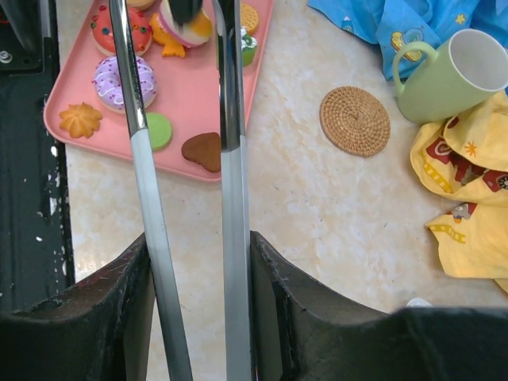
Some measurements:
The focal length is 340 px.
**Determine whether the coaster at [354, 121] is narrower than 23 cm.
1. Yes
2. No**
1

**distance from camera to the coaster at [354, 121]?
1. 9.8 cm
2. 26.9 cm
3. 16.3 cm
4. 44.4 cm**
4

